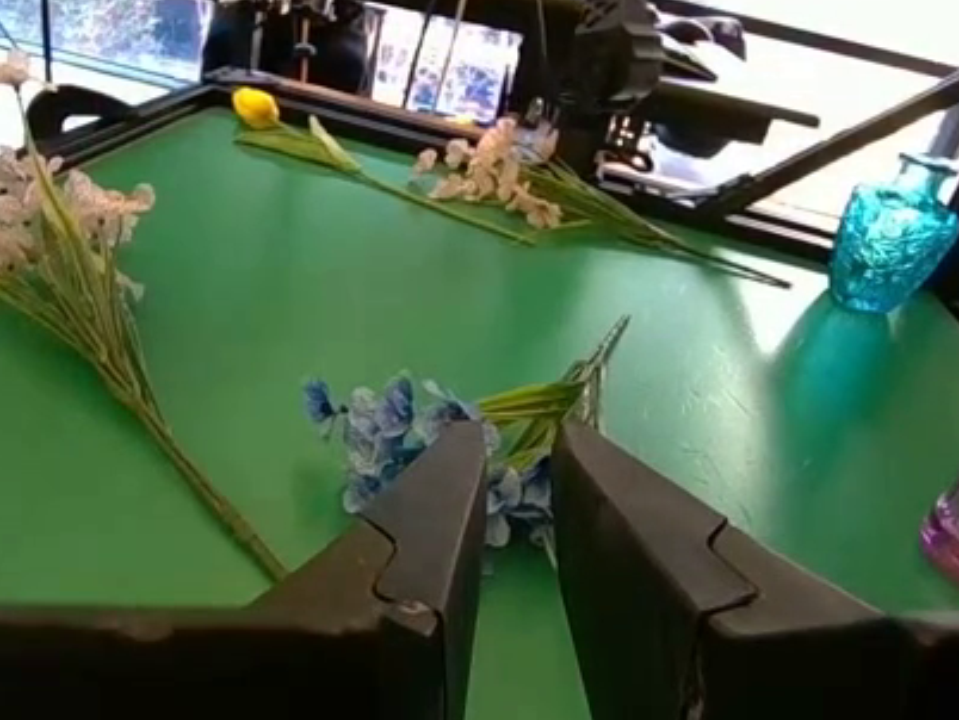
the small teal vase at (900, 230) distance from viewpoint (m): 0.630
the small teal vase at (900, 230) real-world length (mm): 138
